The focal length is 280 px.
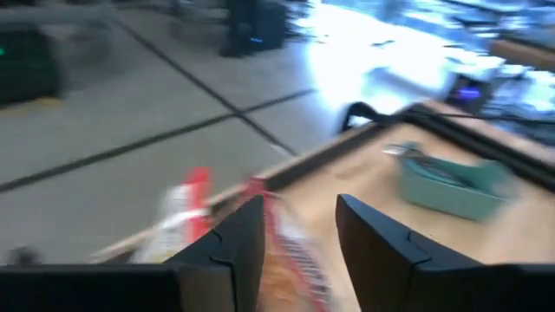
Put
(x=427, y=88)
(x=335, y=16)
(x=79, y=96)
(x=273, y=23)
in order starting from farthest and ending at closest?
(x=335, y=16) → (x=273, y=23) → (x=427, y=88) → (x=79, y=96)

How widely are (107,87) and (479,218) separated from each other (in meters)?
2.85

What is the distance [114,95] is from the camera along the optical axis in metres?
2.38

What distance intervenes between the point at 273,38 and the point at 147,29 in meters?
1.75

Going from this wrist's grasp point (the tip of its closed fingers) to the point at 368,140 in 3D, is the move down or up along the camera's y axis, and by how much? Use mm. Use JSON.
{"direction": "up", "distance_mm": 56}

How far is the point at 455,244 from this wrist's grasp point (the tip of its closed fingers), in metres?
0.37

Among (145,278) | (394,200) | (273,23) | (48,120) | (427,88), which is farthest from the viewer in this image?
(273,23)

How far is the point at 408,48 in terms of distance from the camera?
414.4cm

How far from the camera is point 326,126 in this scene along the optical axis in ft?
7.67

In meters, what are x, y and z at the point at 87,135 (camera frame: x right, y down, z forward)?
(-1.322, -0.160, 1.914)

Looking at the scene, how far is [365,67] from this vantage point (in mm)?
3562

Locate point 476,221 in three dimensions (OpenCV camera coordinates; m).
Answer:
(0.301, 0.096, 0.425)

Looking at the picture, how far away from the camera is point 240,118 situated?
230.2cm

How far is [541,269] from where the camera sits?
35 mm

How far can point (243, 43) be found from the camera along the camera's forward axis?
3480mm

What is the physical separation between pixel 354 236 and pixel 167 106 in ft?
8.14

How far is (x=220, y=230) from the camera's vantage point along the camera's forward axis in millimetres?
75

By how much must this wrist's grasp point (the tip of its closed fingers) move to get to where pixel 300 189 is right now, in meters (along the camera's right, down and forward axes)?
(0.023, 0.028, 0.329)

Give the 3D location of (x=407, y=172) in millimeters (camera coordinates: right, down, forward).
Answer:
(190, 21, 417)

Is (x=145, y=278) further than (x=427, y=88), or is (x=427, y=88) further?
(x=427, y=88)

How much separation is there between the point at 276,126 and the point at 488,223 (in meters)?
1.90

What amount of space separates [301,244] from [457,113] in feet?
2.24

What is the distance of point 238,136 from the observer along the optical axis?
2.10 m

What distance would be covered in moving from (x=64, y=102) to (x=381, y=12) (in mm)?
4543

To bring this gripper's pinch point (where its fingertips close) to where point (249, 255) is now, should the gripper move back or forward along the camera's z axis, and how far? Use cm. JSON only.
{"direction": "back", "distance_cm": 3.7}

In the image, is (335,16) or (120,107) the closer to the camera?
(120,107)

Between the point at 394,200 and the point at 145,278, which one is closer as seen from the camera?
the point at 145,278
